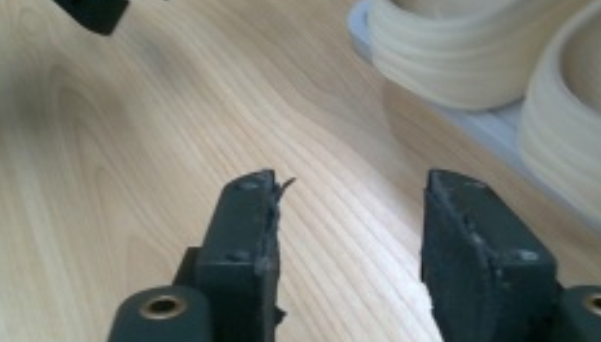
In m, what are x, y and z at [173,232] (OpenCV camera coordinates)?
(-0.063, 0.031, 0.277)

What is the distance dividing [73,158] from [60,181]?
0.017 m

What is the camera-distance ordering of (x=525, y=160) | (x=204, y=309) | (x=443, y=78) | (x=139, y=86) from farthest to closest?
(x=139, y=86), (x=443, y=78), (x=525, y=160), (x=204, y=309)

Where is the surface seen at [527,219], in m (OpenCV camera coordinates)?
(0.095, 0.021, 0.232)

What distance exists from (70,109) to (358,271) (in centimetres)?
22.5

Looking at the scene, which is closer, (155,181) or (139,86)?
(155,181)

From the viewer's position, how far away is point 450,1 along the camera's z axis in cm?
25.1

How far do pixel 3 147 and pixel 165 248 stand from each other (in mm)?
156

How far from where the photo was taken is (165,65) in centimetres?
35.8

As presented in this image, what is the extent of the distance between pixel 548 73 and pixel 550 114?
0.053 feet

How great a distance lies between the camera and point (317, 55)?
12.88 inches

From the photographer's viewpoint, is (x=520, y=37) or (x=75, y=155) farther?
(x=75, y=155)

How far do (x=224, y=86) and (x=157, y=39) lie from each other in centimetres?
7.9

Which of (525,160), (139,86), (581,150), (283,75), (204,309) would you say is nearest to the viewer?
(204,309)

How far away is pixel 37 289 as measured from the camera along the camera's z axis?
279mm

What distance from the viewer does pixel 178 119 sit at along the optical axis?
1.067ft

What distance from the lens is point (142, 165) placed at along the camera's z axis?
311 mm

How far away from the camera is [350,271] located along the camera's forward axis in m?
0.239

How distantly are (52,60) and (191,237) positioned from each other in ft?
0.679

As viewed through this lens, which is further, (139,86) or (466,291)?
(139,86)

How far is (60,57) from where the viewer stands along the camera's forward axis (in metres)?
0.398

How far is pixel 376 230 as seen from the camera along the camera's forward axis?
24.8cm

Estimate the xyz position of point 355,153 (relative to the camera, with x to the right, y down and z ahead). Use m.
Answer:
(0.027, -0.009, 0.277)
